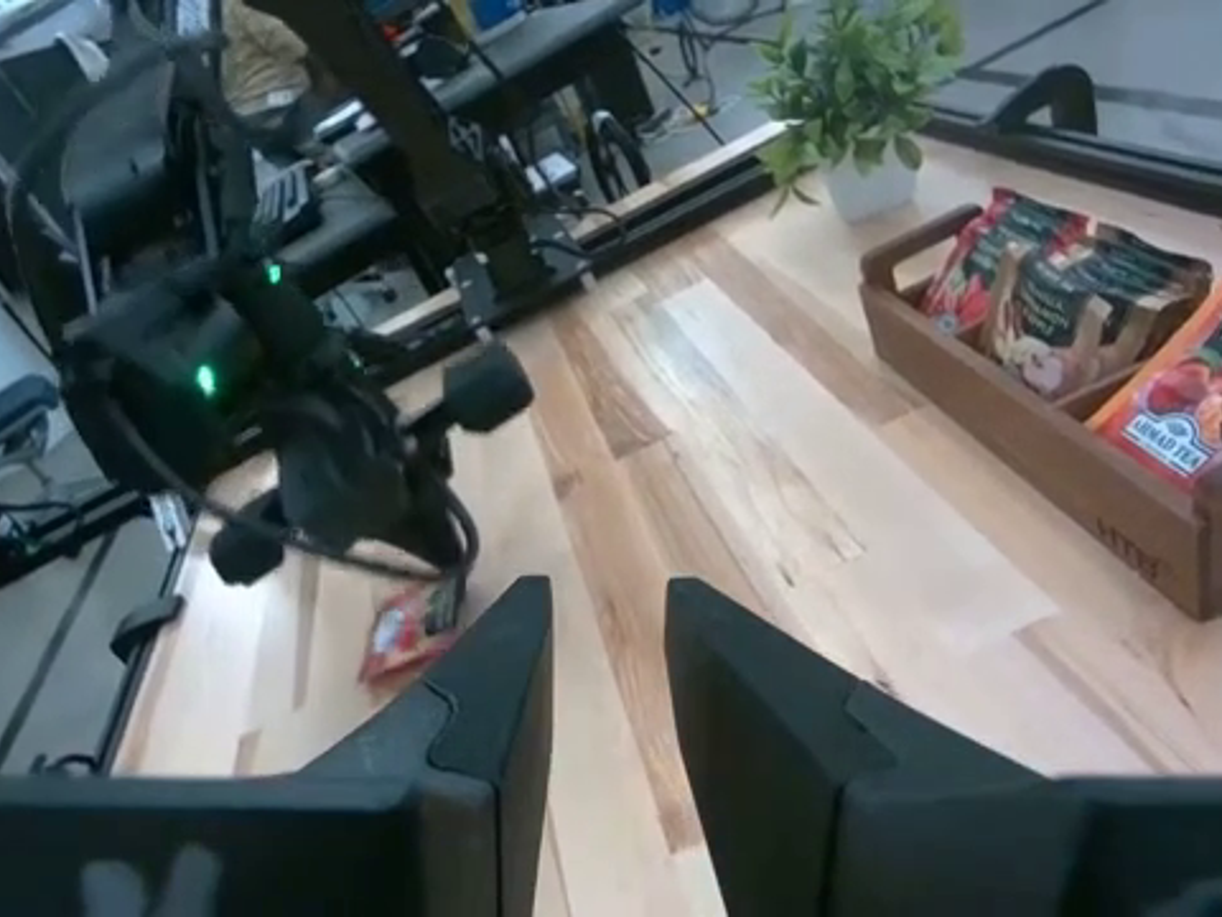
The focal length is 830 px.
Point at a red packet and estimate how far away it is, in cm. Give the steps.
Pixel: (416, 620)
Endpoints: (365, 651), (456, 605)
Apparent size = sqrt((456 - 365)**2 + (651 - 605)**2) = 102 px
Real size ~ 6.2 cm
Distance from the camera = focal length * real size / apparent size = 830 * 6.2 / 102 = 50.5 cm
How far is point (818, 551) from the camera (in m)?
0.395
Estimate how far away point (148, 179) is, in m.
0.342
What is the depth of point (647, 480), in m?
0.498
